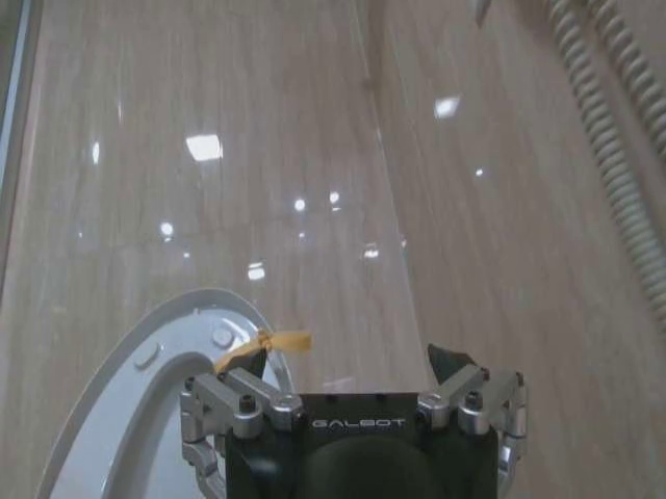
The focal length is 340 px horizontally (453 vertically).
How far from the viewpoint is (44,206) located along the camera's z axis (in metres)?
0.920

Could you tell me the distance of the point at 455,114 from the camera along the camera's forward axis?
1.763 feet

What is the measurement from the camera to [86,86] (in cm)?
103.5

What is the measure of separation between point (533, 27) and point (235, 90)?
89.1cm

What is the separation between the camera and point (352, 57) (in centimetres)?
109.9

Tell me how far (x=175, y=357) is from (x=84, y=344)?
17.86 inches

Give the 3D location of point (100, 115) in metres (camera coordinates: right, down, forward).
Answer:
(-0.703, -0.311, 1.006)

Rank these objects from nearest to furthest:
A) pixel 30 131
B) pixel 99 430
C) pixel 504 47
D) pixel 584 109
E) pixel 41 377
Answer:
pixel 584 109 → pixel 504 47 → pixel 99 430 → pixel 41 377 → pixel 30 131

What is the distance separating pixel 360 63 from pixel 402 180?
1.371 ft

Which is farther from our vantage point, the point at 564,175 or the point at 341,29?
the point at 341,29

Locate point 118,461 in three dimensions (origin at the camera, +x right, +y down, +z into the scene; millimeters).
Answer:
(-298, 213, 461)

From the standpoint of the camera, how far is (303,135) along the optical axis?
3.309 ft

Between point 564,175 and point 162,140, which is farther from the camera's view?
point 162,140

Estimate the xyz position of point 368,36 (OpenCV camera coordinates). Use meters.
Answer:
(0.101, -0.494, 1.023)

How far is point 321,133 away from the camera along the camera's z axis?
3.323ft

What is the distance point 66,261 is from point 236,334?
63.5 cm

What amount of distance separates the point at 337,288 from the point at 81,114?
0.863 meters

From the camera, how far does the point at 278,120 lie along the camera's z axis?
1.023 m

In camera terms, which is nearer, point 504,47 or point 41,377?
point 504,47

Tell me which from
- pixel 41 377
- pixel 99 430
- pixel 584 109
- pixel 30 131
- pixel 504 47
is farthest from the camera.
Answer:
pixel 30 131

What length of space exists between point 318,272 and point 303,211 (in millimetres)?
142

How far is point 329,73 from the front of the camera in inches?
42.37

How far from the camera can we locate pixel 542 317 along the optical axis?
0.374m
